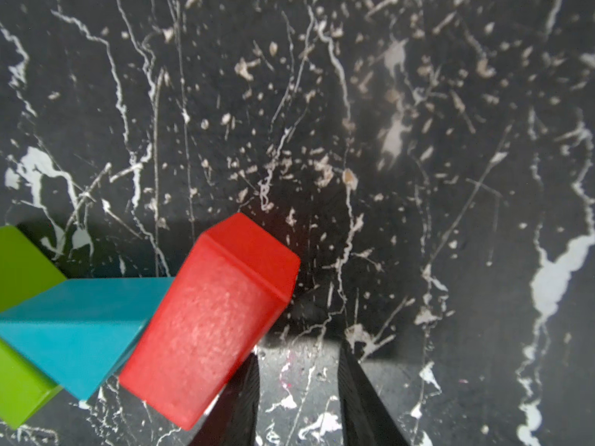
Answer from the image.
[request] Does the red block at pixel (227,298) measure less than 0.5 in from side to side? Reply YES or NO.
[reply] NO
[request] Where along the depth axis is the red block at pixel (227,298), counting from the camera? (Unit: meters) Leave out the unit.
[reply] 0.070
